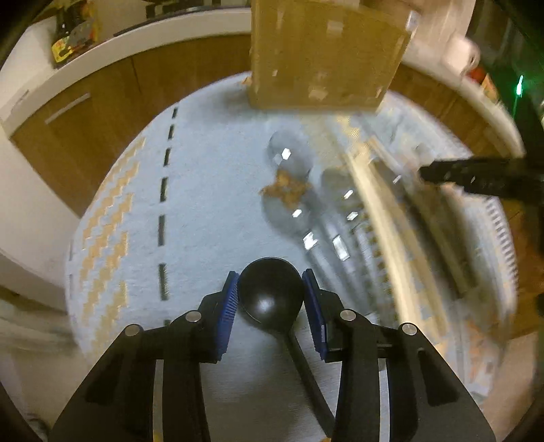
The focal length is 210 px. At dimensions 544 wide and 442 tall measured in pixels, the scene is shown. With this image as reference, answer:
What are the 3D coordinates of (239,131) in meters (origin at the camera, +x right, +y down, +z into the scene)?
(-0.032, -0.096, 0.196)

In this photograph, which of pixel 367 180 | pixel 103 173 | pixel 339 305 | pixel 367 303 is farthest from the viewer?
pixel 103 173

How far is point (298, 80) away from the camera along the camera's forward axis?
18.0 cm

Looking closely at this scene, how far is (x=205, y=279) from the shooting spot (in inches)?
5.18

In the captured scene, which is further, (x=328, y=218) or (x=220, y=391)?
(x=328, y=218)

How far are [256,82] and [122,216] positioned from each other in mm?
186

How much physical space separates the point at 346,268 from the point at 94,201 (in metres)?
0.237

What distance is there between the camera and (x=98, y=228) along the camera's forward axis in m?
0.140

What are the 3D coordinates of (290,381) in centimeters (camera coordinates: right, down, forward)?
(1.2, 9.7, 10.4)

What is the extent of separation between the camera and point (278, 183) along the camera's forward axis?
0.169m

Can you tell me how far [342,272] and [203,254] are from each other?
0.098 metres

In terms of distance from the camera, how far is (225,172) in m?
0.171

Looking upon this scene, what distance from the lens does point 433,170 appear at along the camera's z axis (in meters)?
0.143

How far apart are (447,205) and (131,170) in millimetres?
344

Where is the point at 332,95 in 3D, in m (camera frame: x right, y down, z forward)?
(0.070, -0.150, 0.201)

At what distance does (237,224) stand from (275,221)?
0.090 feet

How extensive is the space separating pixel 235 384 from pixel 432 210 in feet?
0.763

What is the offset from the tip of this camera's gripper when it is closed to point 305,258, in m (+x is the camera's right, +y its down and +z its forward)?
(0.024, -0.012, 0.012)

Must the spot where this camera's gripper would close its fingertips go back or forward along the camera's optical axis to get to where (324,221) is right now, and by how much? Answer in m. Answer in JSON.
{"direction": "forward", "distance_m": 0.025}

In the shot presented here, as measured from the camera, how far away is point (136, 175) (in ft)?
0.545

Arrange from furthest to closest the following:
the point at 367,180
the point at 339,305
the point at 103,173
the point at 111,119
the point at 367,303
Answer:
1. the point at 103,173
2. the point at 111,119
3. the point at 367,180
4. the point at 367,303
5. the point at 339,305

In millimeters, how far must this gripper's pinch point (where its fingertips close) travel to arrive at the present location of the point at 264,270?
19

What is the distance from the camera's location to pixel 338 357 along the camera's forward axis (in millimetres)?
64

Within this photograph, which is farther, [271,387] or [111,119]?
[111,119]

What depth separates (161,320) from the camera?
0.116 meters

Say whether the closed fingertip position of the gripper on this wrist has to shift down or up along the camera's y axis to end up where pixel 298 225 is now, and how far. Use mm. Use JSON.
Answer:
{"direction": "up", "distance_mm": 35}

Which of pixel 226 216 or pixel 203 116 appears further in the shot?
pixel 203 116
